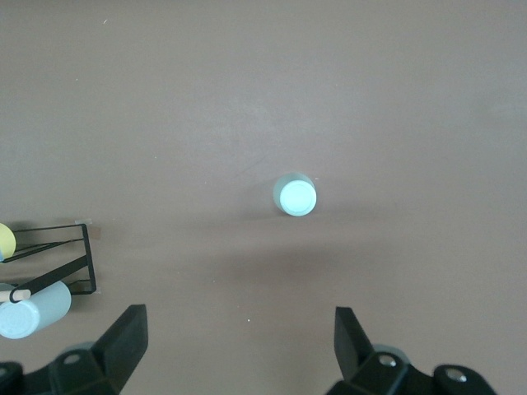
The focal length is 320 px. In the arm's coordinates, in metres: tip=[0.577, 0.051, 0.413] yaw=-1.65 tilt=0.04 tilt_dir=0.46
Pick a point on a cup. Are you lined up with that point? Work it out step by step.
Cup: at (296, 197)
Going straight down, the gripper lands at: (262, 213)
Error right in the image ~ 0.053 m
Error up in the image ~ 0.035 m
Image right, in the arm's axes = (cos(yaw), sin(yaw)) = (cos(-1.65), sin(-1.65)) = (-0.079, -0.997)
Image up, in the arm's axes = (-sin(yaw), cos(yaw)) = (0.997, -0.079)
Move = error right * image right + error up * image up = 0.053 * (-0.079, -0.997) + 0.035 * (0.997, -0.079) = (0.031, -0.056) m
New position = tip + move = (0.577, 0.051) + (0.031, -0.056) = (0.608, -0.005) m
Distance to move = sqrt(0.031**2 + (-0.056)**2) = 0.064 m
Lined up (within 0.02 m)? 0.064 >= 0.02, so no
